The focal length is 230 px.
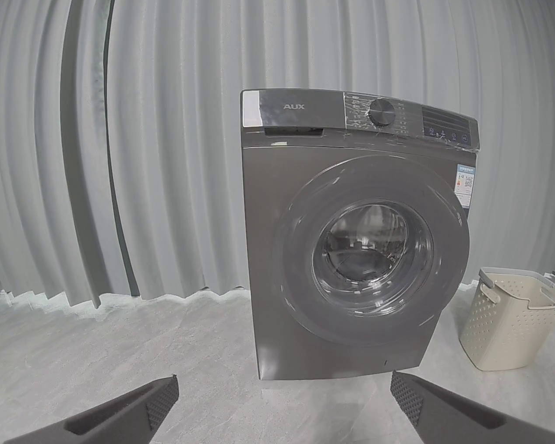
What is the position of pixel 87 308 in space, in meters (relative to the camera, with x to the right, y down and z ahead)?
(-1.148, 0.466, 1.048)

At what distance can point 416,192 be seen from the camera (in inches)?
17.43

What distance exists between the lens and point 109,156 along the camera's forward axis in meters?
0.96

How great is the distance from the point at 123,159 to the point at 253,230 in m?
0.88

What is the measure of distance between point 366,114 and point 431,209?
24.9 centimetres

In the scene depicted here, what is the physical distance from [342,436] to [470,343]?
67.2 centimetres

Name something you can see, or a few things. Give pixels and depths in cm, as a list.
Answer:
- machine [359,236]: 65.2 cm

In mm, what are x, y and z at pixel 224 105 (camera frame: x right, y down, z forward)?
(-235, -530, 983)

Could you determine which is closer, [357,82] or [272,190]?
[272,190]

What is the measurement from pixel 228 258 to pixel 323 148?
0.84m

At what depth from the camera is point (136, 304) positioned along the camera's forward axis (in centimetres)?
111.6

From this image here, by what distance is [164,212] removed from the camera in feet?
3.43

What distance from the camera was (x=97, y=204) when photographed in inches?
39.37

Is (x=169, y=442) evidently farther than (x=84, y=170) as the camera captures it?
No

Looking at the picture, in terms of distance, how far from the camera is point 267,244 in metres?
0.53

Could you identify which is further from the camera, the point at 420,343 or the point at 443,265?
the point at 420,343

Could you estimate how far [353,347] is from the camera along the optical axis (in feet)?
1.99

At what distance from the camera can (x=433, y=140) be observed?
464 mm
